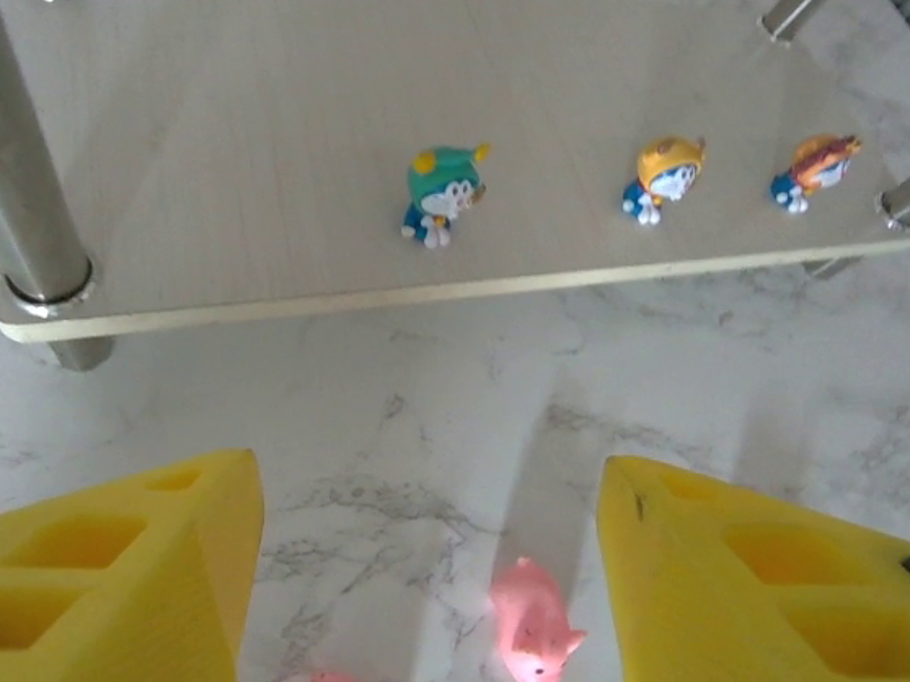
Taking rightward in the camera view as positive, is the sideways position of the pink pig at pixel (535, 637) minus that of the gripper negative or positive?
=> Positive
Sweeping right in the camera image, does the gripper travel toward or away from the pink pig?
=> Toward
